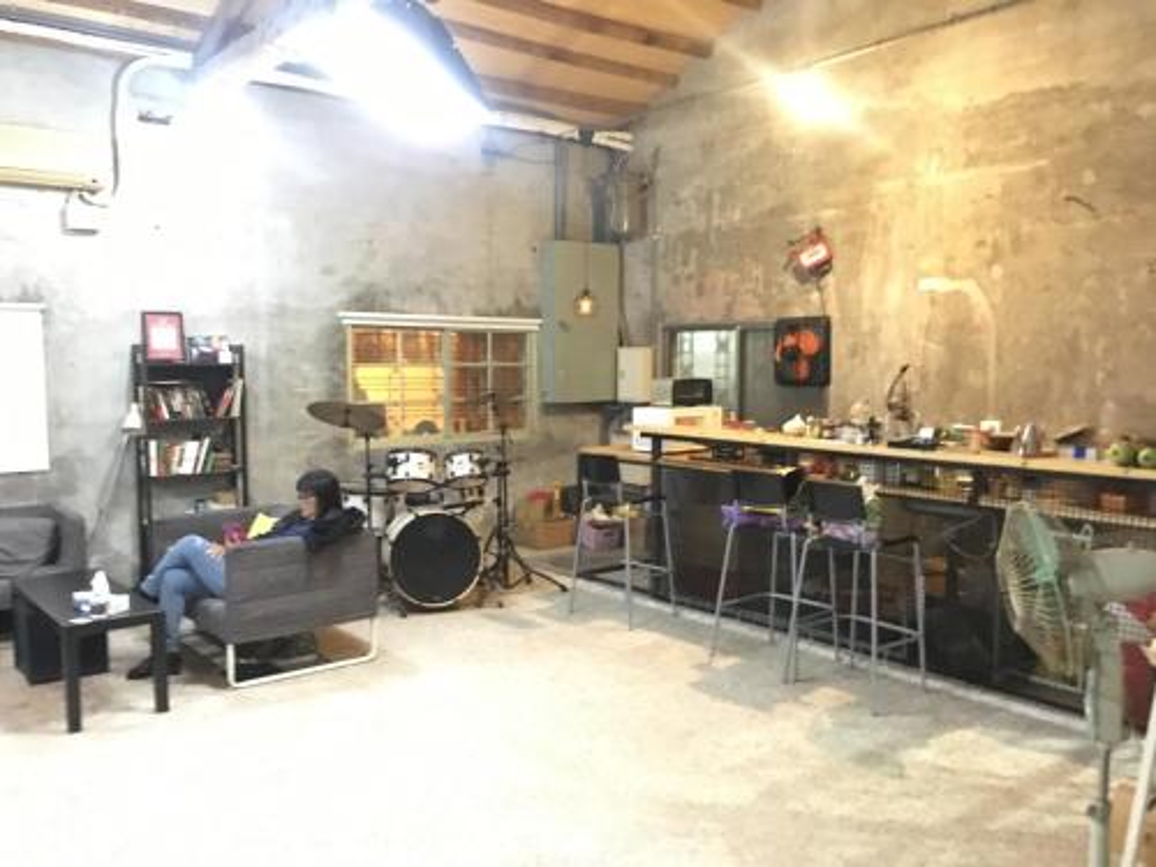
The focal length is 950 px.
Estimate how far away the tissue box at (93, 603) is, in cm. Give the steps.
Edges: (72, 601), (109, 601)
True span ≈ 16.4 cm
Span in the image = 109 - 72 = 37 px
Distance = focal length * true span / span in the image = 950 * 16.4 / 37 = 421.1 cm
